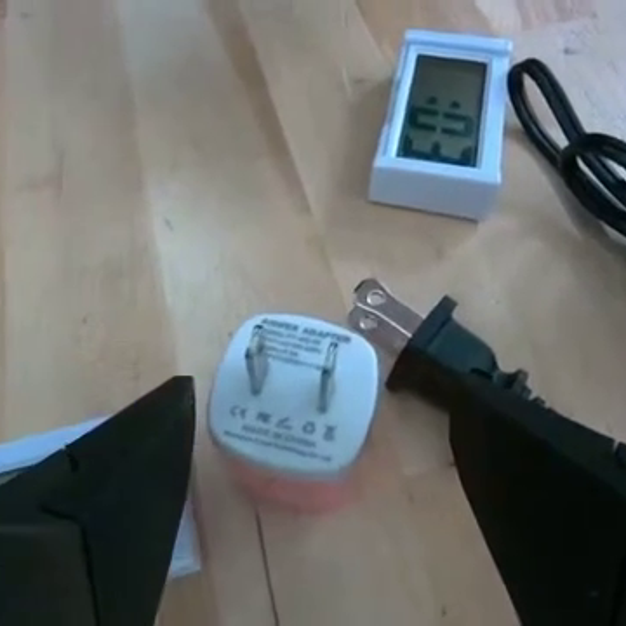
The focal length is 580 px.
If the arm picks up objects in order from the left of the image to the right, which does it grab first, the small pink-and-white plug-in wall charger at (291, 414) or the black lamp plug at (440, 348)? the small pink-and-white plug-in wall charger
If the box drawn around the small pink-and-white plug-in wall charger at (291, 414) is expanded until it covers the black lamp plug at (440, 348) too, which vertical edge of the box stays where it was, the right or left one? left
